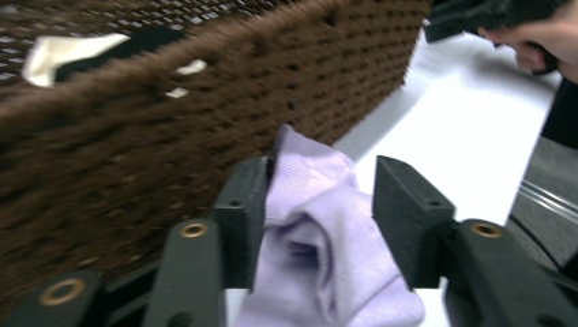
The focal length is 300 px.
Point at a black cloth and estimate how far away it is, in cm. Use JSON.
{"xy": [149, 37], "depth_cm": 29.1}
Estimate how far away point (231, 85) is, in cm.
12.4
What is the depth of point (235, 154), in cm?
15.2
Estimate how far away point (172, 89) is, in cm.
10.4
